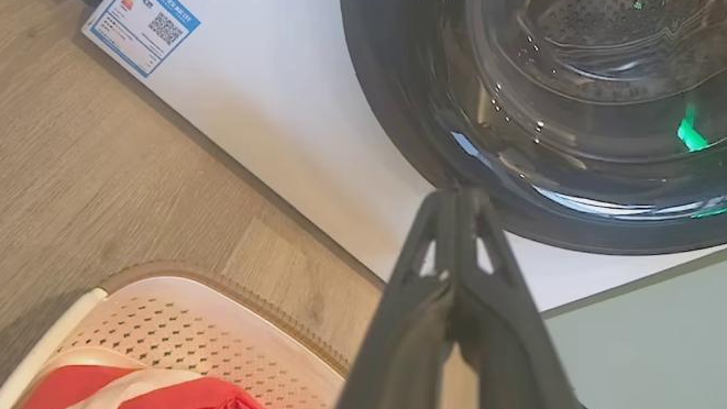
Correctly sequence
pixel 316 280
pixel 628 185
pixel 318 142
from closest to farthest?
1. pixel 628 185
2. pixel 318 142
3. pixel 316 280

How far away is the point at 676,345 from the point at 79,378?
0.673 m

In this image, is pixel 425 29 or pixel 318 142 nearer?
pixel 425 29

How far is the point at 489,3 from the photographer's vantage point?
0.422 meters

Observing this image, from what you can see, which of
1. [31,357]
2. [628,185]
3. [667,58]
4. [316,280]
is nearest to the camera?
[31,357]

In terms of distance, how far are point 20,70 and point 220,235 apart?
239 mm

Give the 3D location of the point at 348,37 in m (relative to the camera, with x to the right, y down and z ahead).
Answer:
(-0.013, -0.134, 0.434)

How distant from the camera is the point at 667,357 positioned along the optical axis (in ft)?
2.342

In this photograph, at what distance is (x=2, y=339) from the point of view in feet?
1.520

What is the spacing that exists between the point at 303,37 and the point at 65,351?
297 mm

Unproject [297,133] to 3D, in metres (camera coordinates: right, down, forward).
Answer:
(-0.066, -0.074, 0.573)

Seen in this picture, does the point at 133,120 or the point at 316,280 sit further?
the point at 316,280

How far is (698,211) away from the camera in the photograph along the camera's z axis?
0.454 m

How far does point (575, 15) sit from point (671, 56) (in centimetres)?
9.2

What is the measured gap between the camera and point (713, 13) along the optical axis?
0.379 meters

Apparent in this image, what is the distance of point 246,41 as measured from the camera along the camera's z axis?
0.506 meters

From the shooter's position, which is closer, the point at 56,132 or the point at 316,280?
the point at 56,132

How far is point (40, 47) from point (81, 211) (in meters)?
0.170

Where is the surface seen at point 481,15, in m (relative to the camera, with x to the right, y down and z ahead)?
(0.096, -0.157, 0.428)

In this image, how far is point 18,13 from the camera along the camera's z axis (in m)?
0.559

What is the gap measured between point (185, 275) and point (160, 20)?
0.836 feet

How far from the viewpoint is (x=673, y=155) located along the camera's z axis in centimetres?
44.5

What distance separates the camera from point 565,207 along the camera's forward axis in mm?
495
